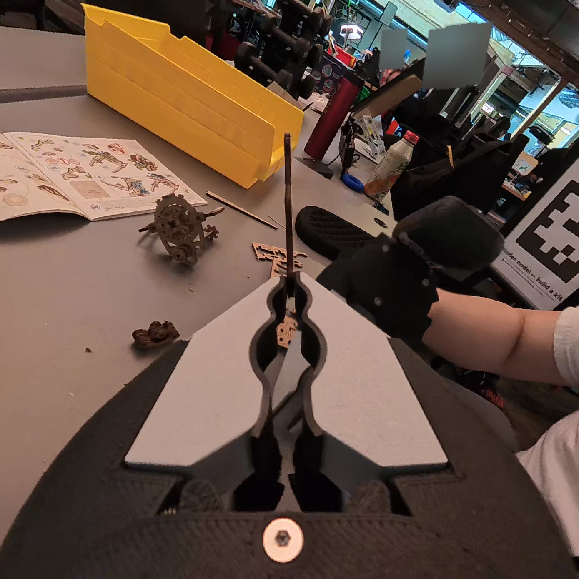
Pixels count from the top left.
camera-to-yellow bin located at (188, 93) distance - 46.5 centimetres
camera-to-open instruction booklet located at (23, 171) distance - 30.0 centimetres
camera-to-thin dark wooden strip located at (288, 205) distance - 15.1 centimetres
camera-to-dark gear assembly located at (179, 227) distance - 31.2 centimetres
